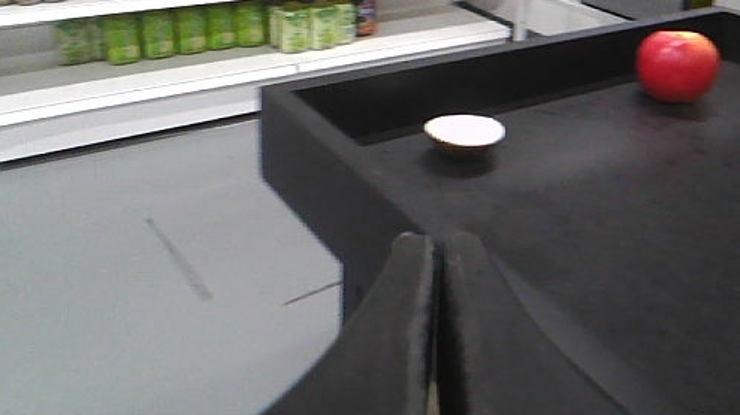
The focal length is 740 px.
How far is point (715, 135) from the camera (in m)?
0.853
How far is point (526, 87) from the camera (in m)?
0.907
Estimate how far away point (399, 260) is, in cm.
10.5
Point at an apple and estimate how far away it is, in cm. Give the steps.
Location: (677, 61)
Edge pixels: (636, 66), (718, 66)
Size in pixels = 718 - 636 = 82 px
Physical size: about 9.5 cm
Distance = focal length * physical size / size in pixels = 740 * 9.5 / 82 = 85.7 cm
